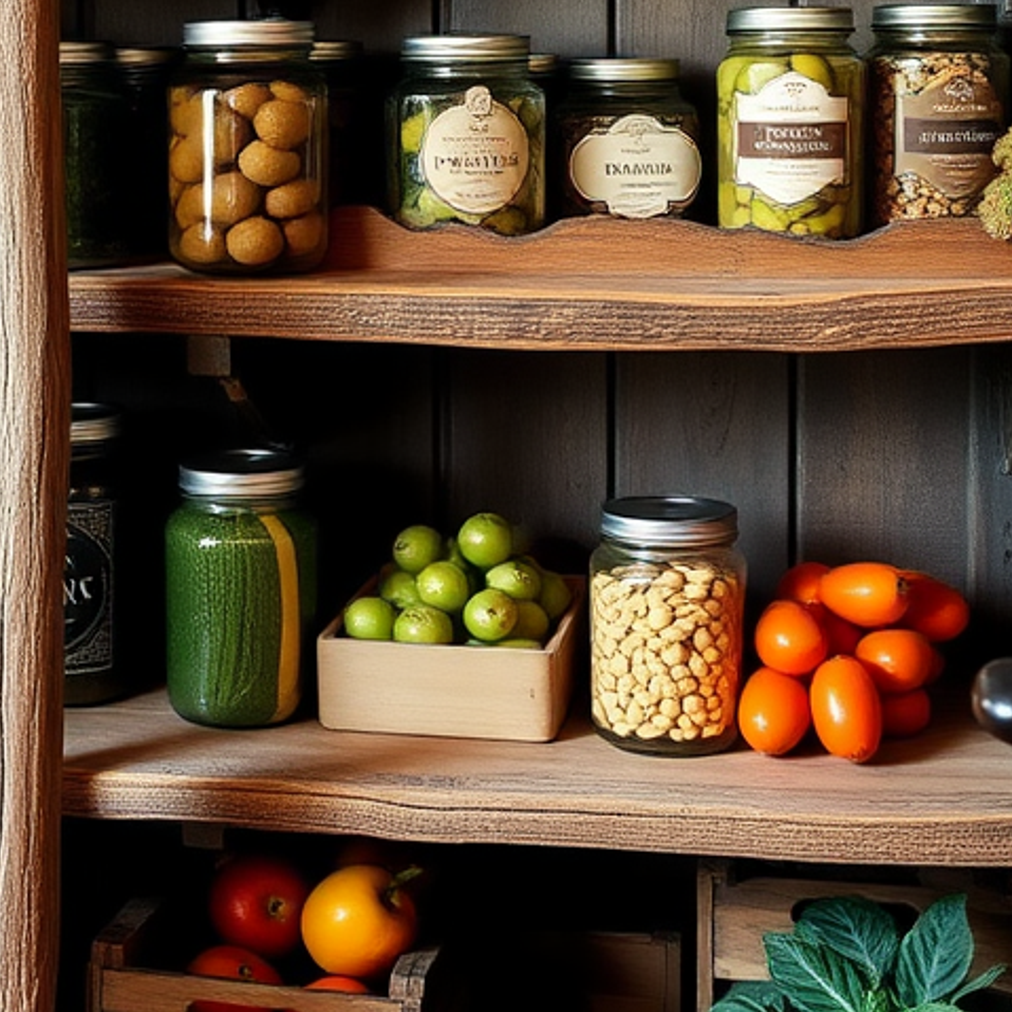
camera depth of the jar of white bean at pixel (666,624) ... 197cm
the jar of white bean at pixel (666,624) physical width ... 9cm
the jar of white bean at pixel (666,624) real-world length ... 16cm
